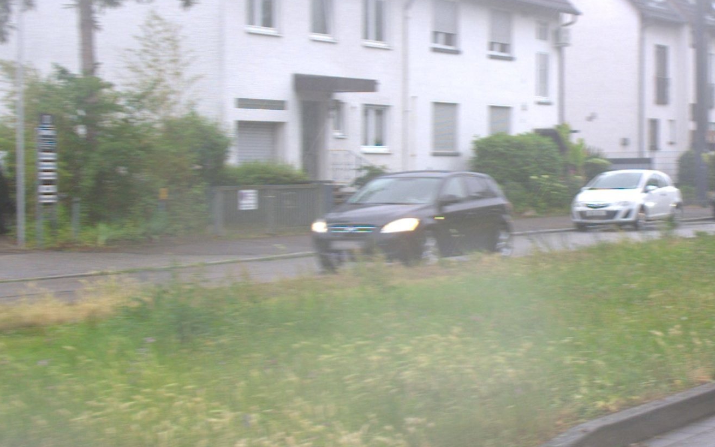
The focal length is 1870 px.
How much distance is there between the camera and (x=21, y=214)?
37026 mm

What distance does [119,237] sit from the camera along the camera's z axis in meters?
33.9

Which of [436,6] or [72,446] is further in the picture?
[436,6]

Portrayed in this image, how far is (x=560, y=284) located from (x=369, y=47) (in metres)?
31.8

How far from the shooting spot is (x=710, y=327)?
43.0 feet

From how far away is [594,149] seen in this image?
184 feet

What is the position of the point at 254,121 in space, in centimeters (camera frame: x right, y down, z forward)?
(-241, -237, 4375)

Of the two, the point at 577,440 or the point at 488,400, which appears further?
the point at 488,400

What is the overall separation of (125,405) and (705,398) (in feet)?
11.6

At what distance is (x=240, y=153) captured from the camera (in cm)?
4110

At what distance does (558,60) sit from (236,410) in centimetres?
5159

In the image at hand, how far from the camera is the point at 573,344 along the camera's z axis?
12.1 m

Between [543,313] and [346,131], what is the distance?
111ft

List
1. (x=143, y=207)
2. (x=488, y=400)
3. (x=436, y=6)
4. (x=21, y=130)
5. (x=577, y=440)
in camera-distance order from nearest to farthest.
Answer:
(x=577, y=440)
(x=488, y=400)
(x=143, y=207)
(x=21, y=130)
(x=436, y=6)

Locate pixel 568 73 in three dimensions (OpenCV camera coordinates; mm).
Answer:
(6812, -4804, 59975)

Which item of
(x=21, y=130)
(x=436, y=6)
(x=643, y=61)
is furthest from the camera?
(x=643, y=61)

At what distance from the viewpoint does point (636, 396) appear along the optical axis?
10.3 meters

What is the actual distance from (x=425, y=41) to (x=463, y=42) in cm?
266

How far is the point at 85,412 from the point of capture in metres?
8.88

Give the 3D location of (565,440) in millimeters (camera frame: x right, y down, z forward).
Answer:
(1004, 1041, 9047)

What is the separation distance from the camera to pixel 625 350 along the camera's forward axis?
1220 centimetres

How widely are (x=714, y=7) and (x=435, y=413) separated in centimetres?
5600
